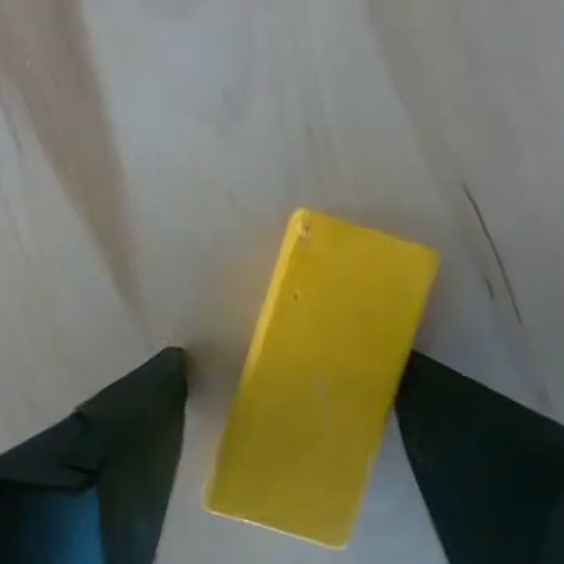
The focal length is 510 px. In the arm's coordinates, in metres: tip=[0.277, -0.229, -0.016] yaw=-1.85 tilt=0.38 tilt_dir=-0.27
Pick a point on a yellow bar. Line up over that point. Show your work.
Yellow bar: pixel (328, 376)
Where the gripper would land: (299, 374)
Offset right in the picture: about 0.003 m
Offset up in the picture: about 0.003 m
Picture right, in the arm's axes = (cos(yaw), sin(yaw)) = (cos(-1.85), sin(-1.85)) = (-0.276, -0.961)
Picture up, in the arm's axes = (-sin(yaw), cos(yaw)) = (0.961, -0.276)
Move = offset right * picture right + offset up * picture up = 0.003 * (-0.276, -0.961) + 0.003 * (0.961, -0.276) = (0.002, -0.004) m
Target = tip + move = (0.277, -0.229) + (0.002, -0.004) = (0.279, -0.233) m
Length of the move = sqrt(0.002^2 + (-0.004)^2) = 0.004 m
Lined up before the move (within 0.02 m)? 0.004 < 0.02, so yes
